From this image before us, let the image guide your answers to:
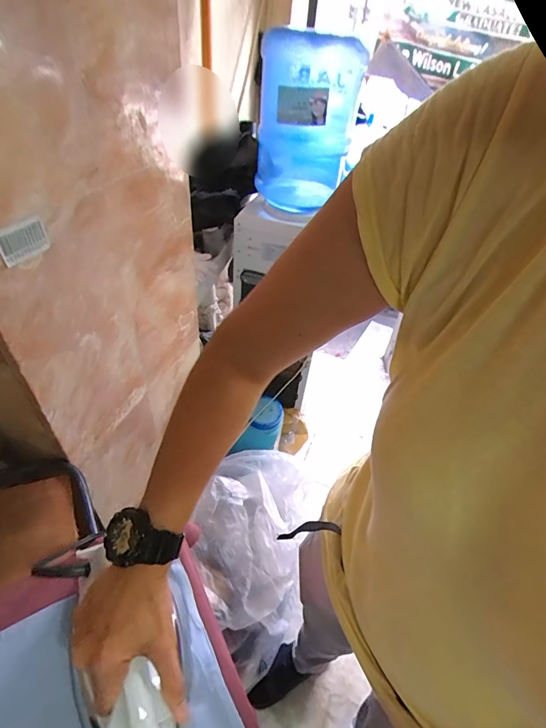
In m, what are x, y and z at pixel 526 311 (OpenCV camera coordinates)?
(0.121, -0.025, 0.180)

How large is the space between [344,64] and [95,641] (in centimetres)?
126.3

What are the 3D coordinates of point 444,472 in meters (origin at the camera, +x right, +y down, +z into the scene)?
(0.101, 0.064, 0.222)

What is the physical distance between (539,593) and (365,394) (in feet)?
5.20

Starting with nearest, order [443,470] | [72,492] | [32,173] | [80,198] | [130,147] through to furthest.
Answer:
[443,470]
[32,173]
[80,198]
[130,147]
[72,492]

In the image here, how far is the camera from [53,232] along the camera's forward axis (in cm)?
43.8

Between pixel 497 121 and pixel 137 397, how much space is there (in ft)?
2.25

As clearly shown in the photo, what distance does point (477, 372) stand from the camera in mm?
200

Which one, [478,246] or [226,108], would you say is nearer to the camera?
[478,246]

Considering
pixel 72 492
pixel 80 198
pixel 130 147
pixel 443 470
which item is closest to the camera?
pixel 443 470

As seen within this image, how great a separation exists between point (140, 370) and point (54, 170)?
363 millimetres

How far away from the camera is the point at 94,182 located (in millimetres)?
469

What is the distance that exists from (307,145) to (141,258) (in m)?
0.71

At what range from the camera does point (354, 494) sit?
39.8 cm

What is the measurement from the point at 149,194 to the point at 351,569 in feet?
1.85

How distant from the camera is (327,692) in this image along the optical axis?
104.1 centimetres

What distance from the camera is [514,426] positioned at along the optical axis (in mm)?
189

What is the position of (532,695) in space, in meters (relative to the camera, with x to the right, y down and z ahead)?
(0.132, 0.168, 0.191)

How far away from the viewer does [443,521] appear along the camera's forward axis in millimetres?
228

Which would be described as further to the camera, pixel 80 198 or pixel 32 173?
pixel 80 198

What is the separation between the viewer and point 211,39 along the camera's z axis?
2032 millimetres

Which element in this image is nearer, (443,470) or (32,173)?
(443,470)

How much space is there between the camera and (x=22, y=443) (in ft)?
2.06
